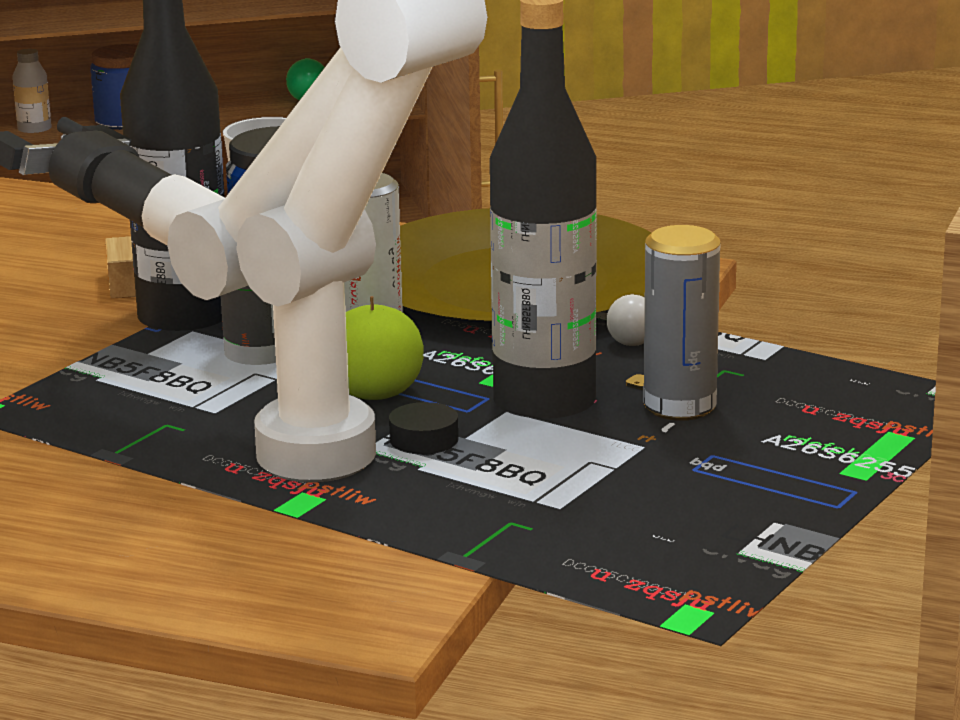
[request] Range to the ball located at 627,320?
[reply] 1.83 m.
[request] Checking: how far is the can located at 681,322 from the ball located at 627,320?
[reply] 0.14 m.
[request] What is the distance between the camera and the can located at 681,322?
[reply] 1.69 m.
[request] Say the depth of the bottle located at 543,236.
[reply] 1.68 m.
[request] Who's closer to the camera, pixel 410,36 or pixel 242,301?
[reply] Pixel 410,36.
